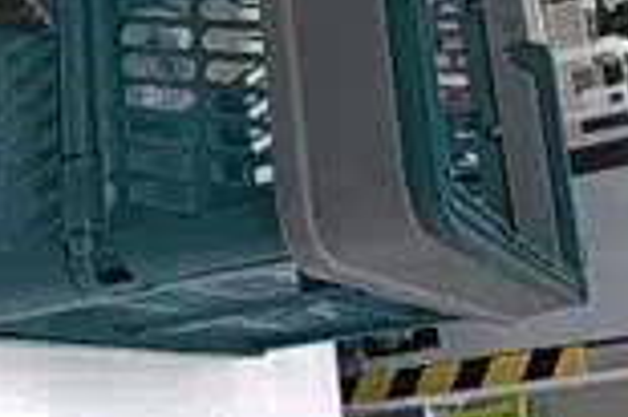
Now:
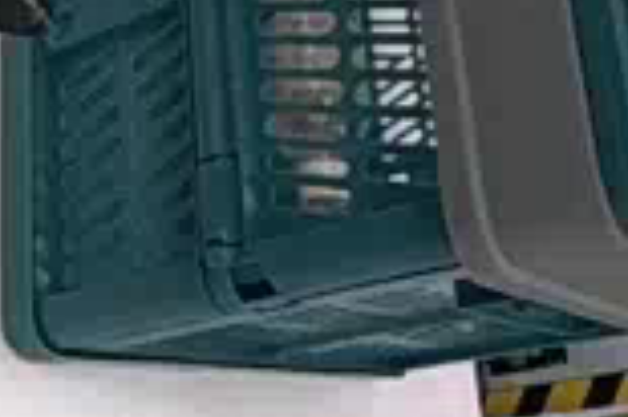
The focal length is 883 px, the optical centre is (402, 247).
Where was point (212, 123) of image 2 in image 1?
[77, 123]
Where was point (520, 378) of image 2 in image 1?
[392, 361]
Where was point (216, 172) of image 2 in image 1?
[80, 167]
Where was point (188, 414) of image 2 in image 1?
[51, 389]
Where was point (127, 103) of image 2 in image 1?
out of view
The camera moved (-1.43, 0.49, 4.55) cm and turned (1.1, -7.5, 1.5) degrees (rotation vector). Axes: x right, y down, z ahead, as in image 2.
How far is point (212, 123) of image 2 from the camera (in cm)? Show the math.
In image 1: (77, 123)
Lens distortion: small
With the camera's turn undone = (77, 123) rotated by (-1.1, 7.5, -1.5) degrees = (201, 151)
Parallax in y = 151 - 123 = 28 px
Pixels from centre = 151 - 247 = -96 px
Depth = (focal length × move down - pixels from centre × move ahead) / parallax = (883 × 0.49 - (-96) × 4.55) / 28 = (432.67 - (-436.8)) / 28 = 869.47 / 28 = 31.1 cm
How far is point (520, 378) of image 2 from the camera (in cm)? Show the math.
In image 1: (392, 361)
Lens distortion: small
With the camera's turn undone = (392, 361) rotated by (-1.1, 7.5, -1.5) degrees = (511, 378)
Parallax in x = 511 - 520 = -9 px, too small to triangulate
Depth by eye ≈ 239.5 cm
